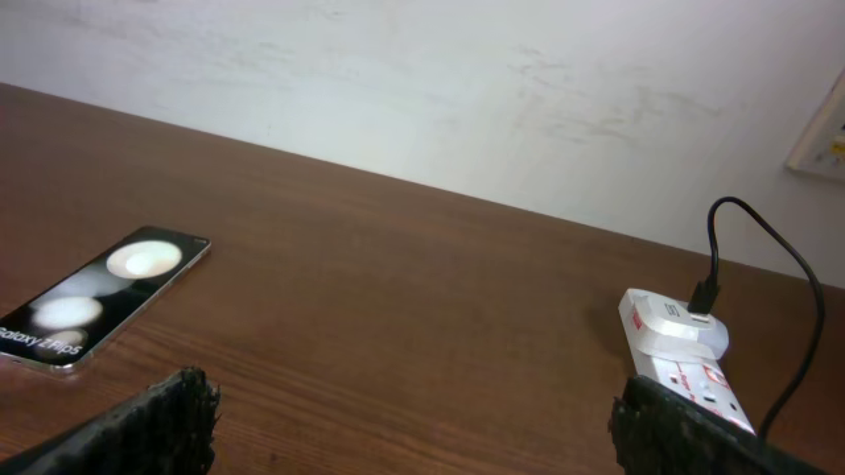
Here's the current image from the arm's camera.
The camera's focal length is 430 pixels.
Q1. How far should you strafe to line up with the white plug?
1) right 20.1 cm
2) left 20.1 cm
A1. 1)

Q2. Give the horizontal offset in the image from the fingertips to the phone.
1) right 24.7 cm
2) left 24.7 cm
A2. 2)

Q3. Could you estimate how far the white plug is from the camera?
1) 33.3 cm
2) 15.6 cm
A3. 1)

Q4. Is the phone still farther away than 10 cm along the line the tool tip is pointing?
1) No
2) Yes
A4. 2)

